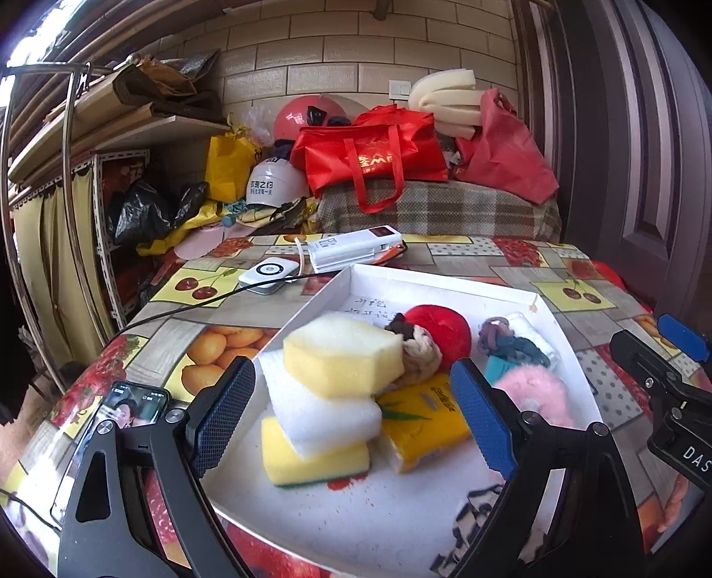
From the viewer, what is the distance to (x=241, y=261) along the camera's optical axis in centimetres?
45.2

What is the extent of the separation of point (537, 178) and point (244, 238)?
0.784 m

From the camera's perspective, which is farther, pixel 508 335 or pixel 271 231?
pixel 271 231

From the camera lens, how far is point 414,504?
12.0 cm

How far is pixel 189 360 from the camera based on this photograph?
229 mm

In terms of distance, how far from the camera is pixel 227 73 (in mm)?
775

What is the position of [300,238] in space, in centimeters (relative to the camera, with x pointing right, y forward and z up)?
(-10.9, 56.9, 11.0)

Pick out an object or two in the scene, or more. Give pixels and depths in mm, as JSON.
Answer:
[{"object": "yellow foam block", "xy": [342, 353], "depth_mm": 133}, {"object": "red plush ball", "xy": [440, 327], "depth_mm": 207}, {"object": "fluffy pink pompom", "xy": [531, 393], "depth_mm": 122}]

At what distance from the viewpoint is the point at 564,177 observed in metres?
0.632

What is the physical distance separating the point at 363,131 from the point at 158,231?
70.2 centimetres

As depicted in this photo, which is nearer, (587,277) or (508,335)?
(508,335)

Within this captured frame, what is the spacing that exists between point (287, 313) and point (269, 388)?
17.8 centimetres

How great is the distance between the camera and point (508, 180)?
2.059 feet

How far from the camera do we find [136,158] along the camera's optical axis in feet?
2.335

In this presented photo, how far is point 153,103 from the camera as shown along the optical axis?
0.424 m

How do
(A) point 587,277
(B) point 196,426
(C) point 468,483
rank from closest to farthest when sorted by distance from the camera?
(B) point 196,426 < (C) point 468,483 < (A) point 587,277

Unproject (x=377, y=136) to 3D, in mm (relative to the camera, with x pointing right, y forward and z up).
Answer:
(67, 638, 405)

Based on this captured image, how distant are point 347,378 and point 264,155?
0.888 meters
